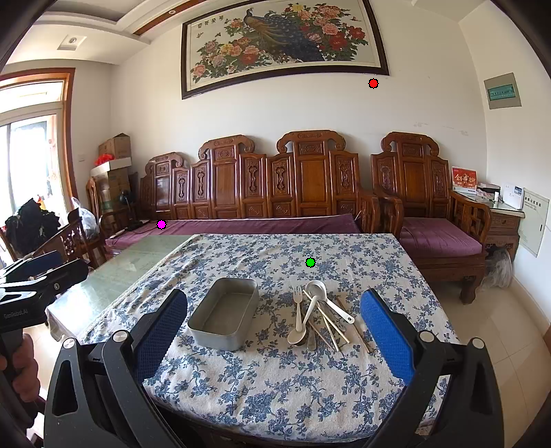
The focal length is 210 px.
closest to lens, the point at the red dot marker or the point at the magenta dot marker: the point at the red dot marker
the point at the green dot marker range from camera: 73.1 centimetres
